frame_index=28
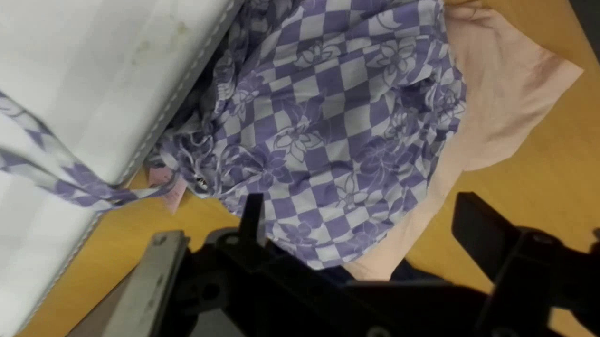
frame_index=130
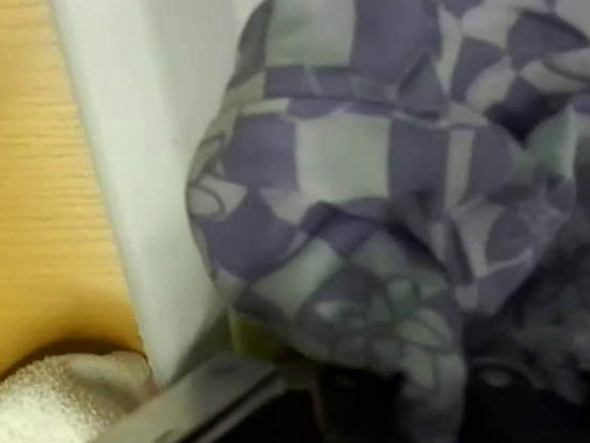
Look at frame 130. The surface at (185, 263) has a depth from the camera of 8.2 inches.
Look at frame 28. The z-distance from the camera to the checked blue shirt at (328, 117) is 9.4 inches.
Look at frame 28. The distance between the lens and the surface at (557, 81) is 13.7 inches.
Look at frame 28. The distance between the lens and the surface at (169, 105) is 6.8 inches.
